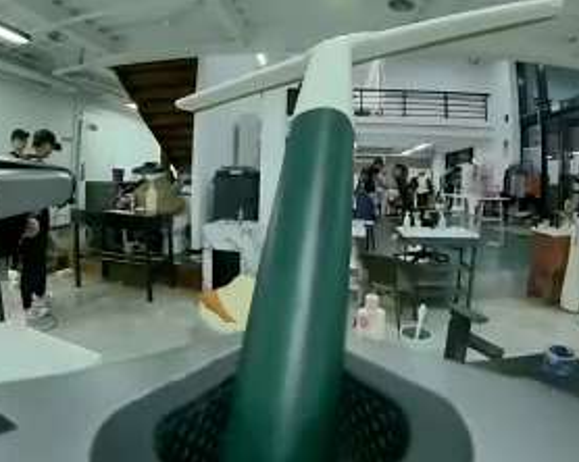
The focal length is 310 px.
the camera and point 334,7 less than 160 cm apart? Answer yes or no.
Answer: no
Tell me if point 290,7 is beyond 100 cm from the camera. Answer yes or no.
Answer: yes
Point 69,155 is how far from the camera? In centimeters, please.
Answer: Approximately 447.4 cm.
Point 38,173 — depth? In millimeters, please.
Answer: About 205 mm.
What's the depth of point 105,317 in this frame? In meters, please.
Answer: About 2.596 m from the camera.
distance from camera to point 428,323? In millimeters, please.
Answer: I'd say 2685 mm.
